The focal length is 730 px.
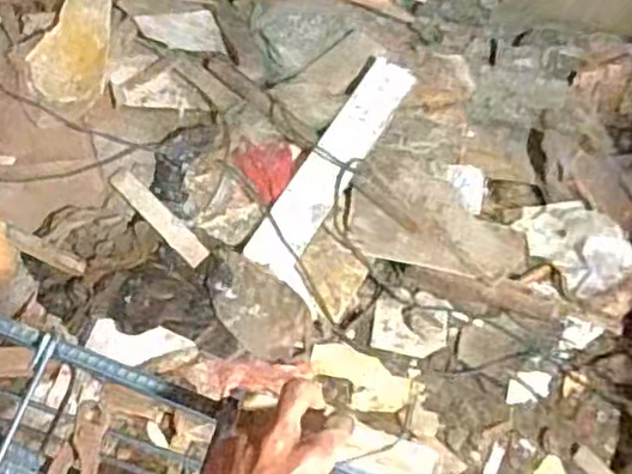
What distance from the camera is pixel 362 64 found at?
1723 millimetres

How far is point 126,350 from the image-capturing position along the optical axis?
1365 mm

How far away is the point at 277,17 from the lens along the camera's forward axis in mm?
1769

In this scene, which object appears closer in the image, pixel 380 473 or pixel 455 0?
pixel 380 473

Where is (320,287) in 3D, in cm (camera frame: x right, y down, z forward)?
(0.2, 10.1, 150.3)

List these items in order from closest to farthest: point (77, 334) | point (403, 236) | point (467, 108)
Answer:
point (77, 334) < point (403, 236) < point (467, 108)

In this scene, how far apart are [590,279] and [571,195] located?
0.197 metres

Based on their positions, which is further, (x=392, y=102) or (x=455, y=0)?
(x=455, y=0)

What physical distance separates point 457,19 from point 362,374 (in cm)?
101.9

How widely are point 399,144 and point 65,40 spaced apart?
30.06 inches

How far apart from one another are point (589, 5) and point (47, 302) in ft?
4.820

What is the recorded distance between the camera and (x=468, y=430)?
1470 millimetres

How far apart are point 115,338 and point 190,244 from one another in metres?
0.236

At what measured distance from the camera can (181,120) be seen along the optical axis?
5.167 feet

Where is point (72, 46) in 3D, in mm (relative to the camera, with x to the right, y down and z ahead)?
(-526, -416, 1518)

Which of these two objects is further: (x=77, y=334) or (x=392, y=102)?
(x=392, y=102)

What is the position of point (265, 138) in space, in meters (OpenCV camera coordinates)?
(-0.112, -0.211, 1.573)

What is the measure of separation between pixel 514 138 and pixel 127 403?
1086mm

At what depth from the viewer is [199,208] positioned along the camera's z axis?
4.891 ft

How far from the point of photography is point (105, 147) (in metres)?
1.492

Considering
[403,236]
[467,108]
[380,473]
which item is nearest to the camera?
[380,473]

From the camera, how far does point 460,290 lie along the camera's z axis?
5.150ft

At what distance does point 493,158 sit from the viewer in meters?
1.806
